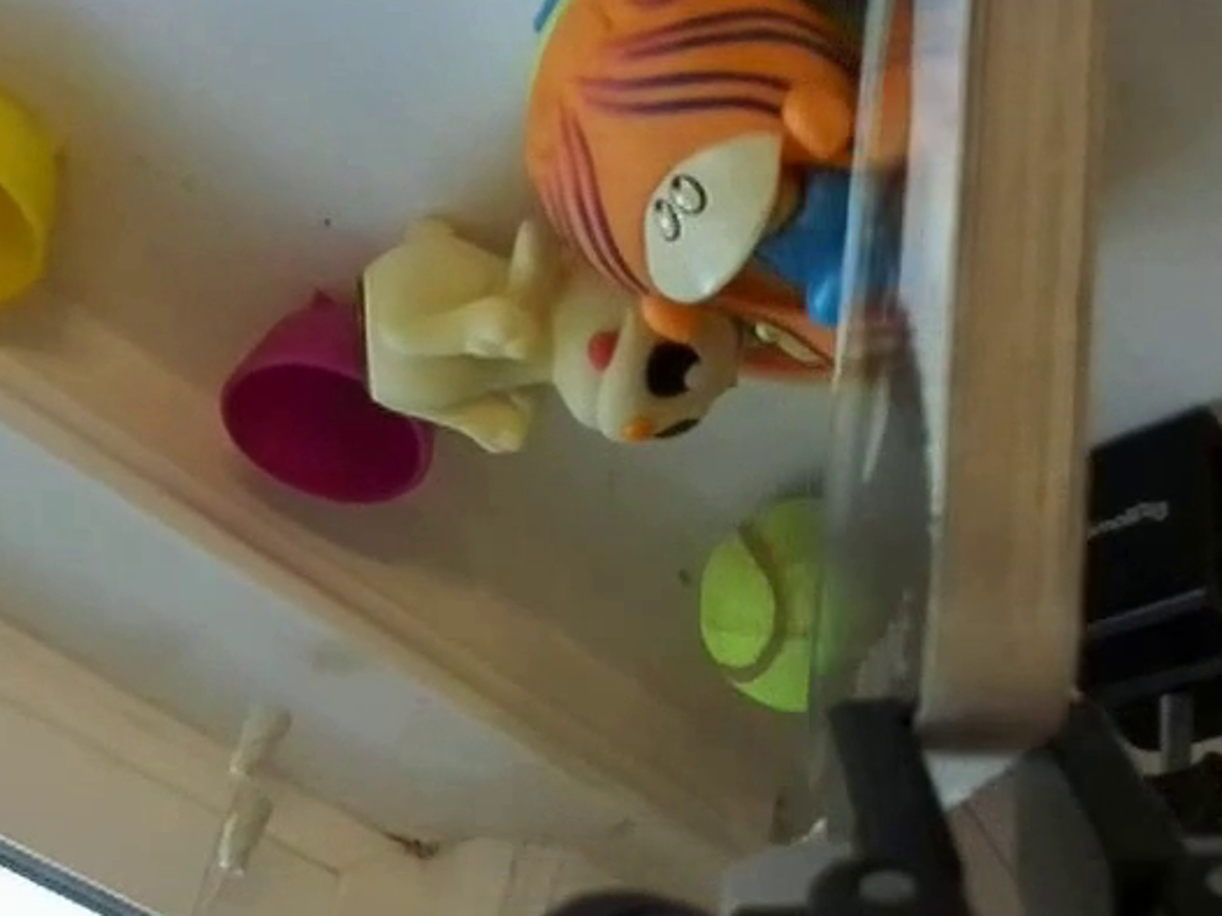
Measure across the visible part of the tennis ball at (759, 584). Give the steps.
Real size ~ 5.6 cm
Opposite edges: (747, 695), (769, 506)
Apparent size = sqrt((769 - 747)**2 + (695 - 506)**2) = 190 px
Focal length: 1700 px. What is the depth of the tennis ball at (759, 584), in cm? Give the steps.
Depth = focal length * real size / apparent size = 1700 * 5.6 / 190 = 50.1 cm
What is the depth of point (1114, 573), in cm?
44.4
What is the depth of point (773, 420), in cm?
49.8
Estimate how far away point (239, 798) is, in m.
0.54
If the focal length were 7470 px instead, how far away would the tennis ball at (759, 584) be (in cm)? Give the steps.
Depth = focal length * real size / apparent size = 7470 * 5.6 / 190 = 220.2 cm
